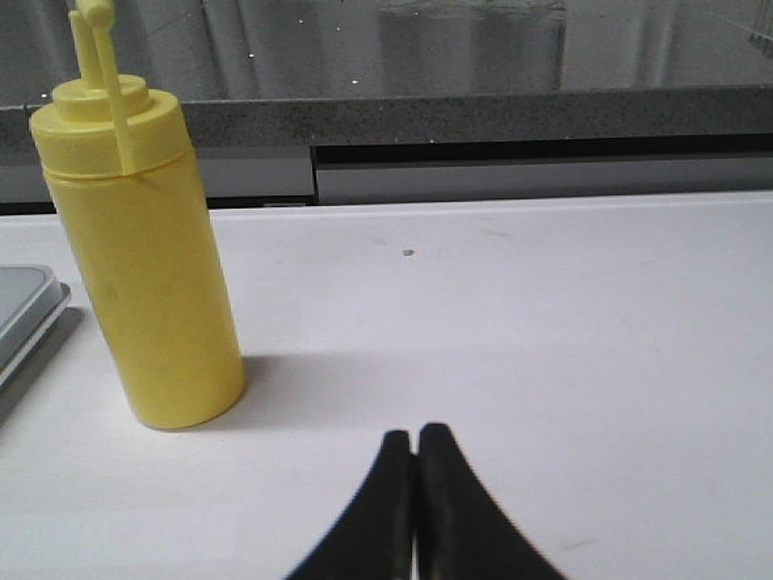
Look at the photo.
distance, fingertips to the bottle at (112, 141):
21.1 cm
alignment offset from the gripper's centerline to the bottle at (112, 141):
12.5 cm to the left, then 3.9 cm up
